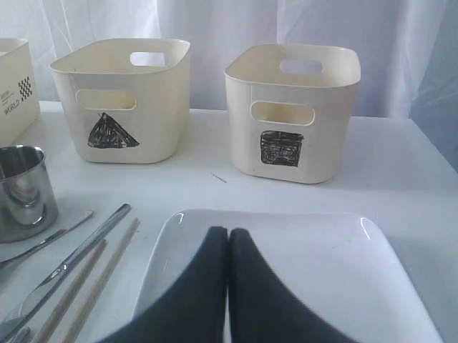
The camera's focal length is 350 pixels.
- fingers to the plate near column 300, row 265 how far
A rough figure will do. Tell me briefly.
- 11 in from the fingertips.
